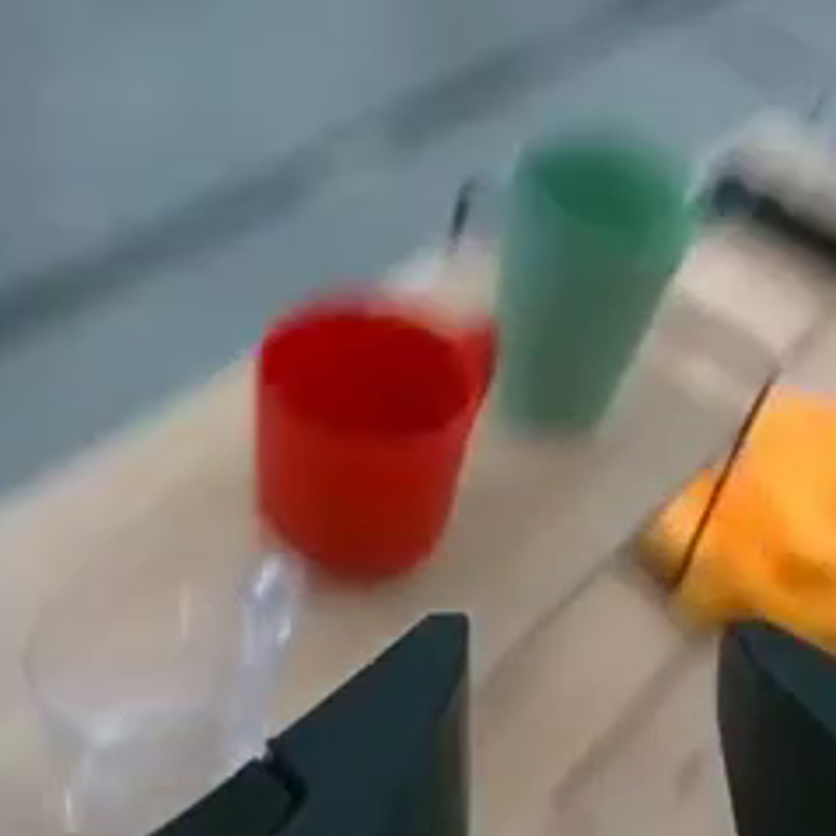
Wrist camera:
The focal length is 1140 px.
Let's figure out how wide the red mug is.
1) 3.0 inches
2) 1.5 inches
3) 0.7 inches
4) 0.3 inches
1) 3.0 inches

What depth would a depth sensor at the camera report for the red mug?
1) 4.9 inches
2) 2.6 inches
3) 18.2 inches
4) 9.5 inches
3) 18.2 inches

The red mug — how long is it?
1) 2.7 inches
2) 4.2 inches
2) 4.2 inches

